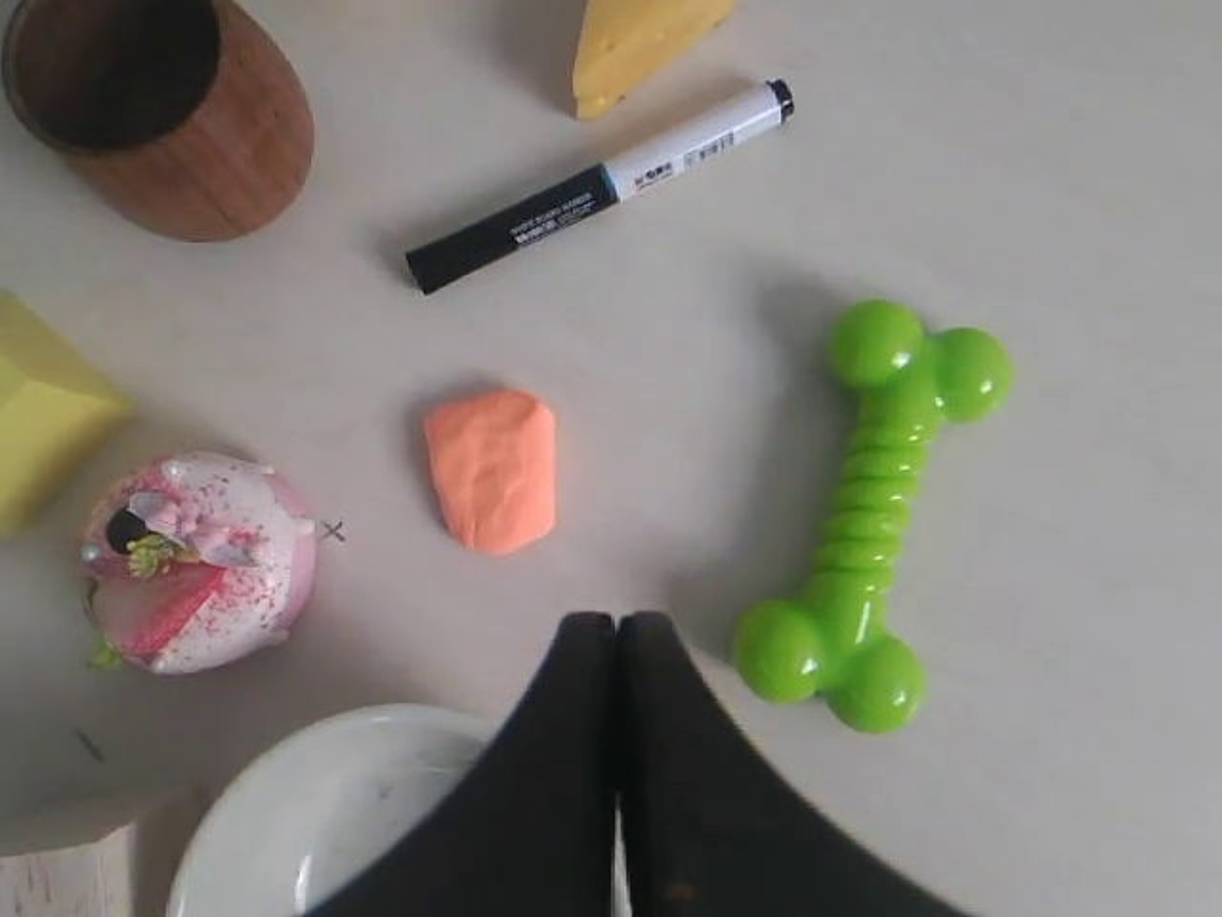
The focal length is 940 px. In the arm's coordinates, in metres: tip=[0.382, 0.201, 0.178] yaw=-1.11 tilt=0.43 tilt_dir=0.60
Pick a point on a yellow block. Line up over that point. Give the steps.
Yellow block: at (62, 409)
Going straight down, the gripper lands at: (638, 559)
Error right in the image ≈ -0.182 m
Error up in the image ≈ 0.046 m
Image right, in the arm's axes = (cos(yaw), sin(yaw)) = (cos(-1.11), sin(-1.11)) = (0.445, -0.896)
Image up, in the arm's axes = (-sin(yaw), cos(yaw)) = (0.896, 0.445)
Move = error right × image right + error up × image up = -0.182 × (0.445, -0.896) + 0.046 × (0.896, 0.445) = (-0.040, 0.184) m
New position = tip + move = (0.382, 0.201) + (-0.040, 0.184) = (0.342, 0.385) m
Distance to move = √((-0.040)² + 0.184²) = 0.188 m
Already lined up (within 0.02 m)? 0.188 ≥ 0.02, so no
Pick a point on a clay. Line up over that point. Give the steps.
Clay: at (489, 440)
Going straight down, the gripper lands at: (638, 559)
Error right in the image ≈ -0.051 m
Error up in the image ≈ 0.040 m
Image right, in the arm's axes = (cos(yaw), sin(yaw)) = (cos(-1.11), sin(-1.11)) = (0.445, -0.896)
Image up, in the arm's axes = (-sin(yaw), cos(yaw)) = (0.896, 0.445)
Move = error right × image right + error up × image up = -0.051 × (0.445, -0.896) + 0.040 × (0.896, 0.445) = (0.013, 0.063) m
New position = tip + move = (0.382, 0.201) + (0.013, 0.063) = (0.395, 0.264) m
Distance to move = √(0.013² + 0.063²) = 0.064 m
Already lined up (within 0.02 m)? 0.064 ≥ 0.02, so no
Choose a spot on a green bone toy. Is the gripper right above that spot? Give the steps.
Green bone toy: at (825, 644)
Going straight down, the gripper lands at: (638, 559)
Error right in the image ≈ 0.058 m
Error up in the image ≈ -0.022 m
Image right, in the arm's axes = (cos(yaw), sin(yaw)) = (cos(-1.11), sin(-1.11)) = (0.445, -0.896)
Image up, in the arm's axes = (-sin(yaw), cos(yaw)) = (0.896, 0.445)
Move = error right × image right + error up × image up = 0.058 × (0.445, -0.896) + (-0.022) × (0.896, 0.445) = (0.006, -0.062) m
New position = tip + move = (0.382, 0.201) + (0.006, -0.062) = (0.388, 0.139) m
Distance to move = √(0.006² + (-0.062)²) = 0.062 m
Lined up (within 0.02 m)? 0.062 ≥ 0.02, so no
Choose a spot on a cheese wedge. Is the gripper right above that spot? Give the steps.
Cheese wedge: at (631, 37)
Going straight down, the gripper lands at: (638, 559)
Error right in the image ≈ -0.005 m
Error up in the image ≈ 0.176 m
Image right, in the arm's axes = (cos(yaw), sin(yaw)) = (cos(-1.11), sin(-1.11)) = (0.445, -0.896)
Image up, in the arm's axes = (-sin(yaw), cos(yaw)) = (0.896, 0.445)
Move = error right × image right + error up × image up = -0.005 × (0.445, -0.896) + 0.176 × (0.896, 0.445) = (0.155, 0.083) m
New position = tip + move = (0.382, 0.201) + (0.155, 0.083) = (0.537, 0.284) m
Distance to move = √(0.155² + 0.083²) = 0.176 m
Lined up (within 0.02 m)? 0.176 ≥ 0.02, so no
